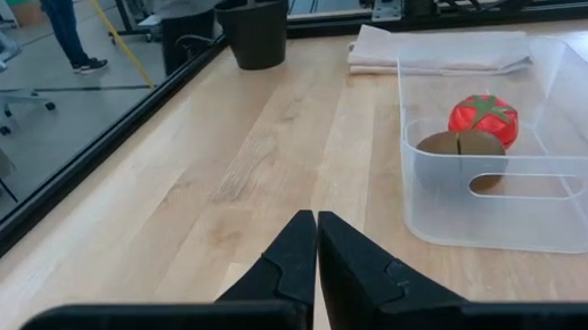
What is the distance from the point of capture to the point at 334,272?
8.3cm

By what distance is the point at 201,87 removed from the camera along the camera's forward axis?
0.561 meters

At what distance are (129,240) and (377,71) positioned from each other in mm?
380

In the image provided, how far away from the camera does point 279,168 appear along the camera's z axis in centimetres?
36.2

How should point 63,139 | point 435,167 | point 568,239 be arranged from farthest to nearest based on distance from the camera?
1. point 63,139
2. point 568,239
3. point 435,167

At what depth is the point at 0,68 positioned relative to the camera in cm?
244.6

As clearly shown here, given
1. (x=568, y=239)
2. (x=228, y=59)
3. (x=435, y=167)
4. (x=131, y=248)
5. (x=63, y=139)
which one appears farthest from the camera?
(x=63, y=139)

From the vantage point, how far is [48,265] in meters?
0.293

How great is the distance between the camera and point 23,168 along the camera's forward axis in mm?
2077

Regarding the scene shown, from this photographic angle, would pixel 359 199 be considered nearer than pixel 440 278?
No

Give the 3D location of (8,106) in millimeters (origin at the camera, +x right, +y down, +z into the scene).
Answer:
(-2302, -474, 2885)

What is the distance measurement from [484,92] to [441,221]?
247 millimetres

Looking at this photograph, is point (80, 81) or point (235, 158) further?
point (80, 81)

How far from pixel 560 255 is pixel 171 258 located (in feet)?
0.895

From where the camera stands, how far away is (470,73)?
1.552 feet

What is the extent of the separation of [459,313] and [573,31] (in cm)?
68.9

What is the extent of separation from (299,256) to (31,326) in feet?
0.159

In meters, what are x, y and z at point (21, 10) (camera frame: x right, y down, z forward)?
(-3.849, -2.179, 5.052)

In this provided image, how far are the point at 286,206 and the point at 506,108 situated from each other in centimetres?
19.8

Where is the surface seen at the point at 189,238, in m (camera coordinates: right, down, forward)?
(-0.085, 0.060, 0.300)

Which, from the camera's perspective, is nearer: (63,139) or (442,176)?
(442,176)

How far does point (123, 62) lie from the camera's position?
354.1cm

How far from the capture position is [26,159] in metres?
2.161
